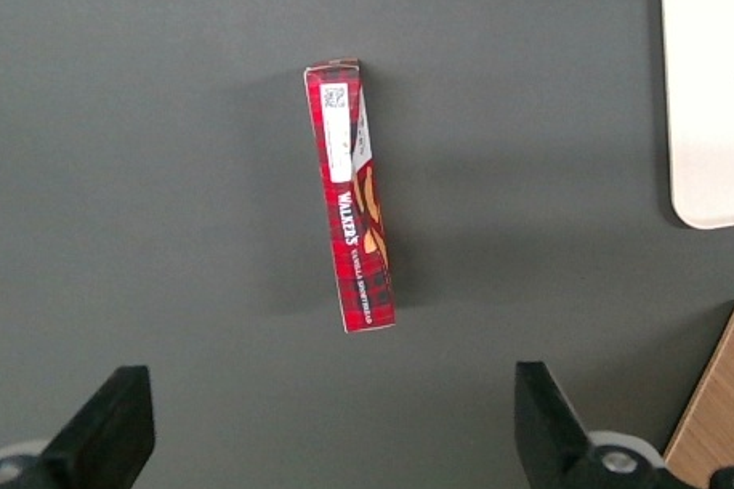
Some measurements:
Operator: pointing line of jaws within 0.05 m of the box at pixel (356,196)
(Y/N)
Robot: Y
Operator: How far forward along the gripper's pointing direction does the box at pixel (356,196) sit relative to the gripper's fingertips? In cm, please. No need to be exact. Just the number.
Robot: 31
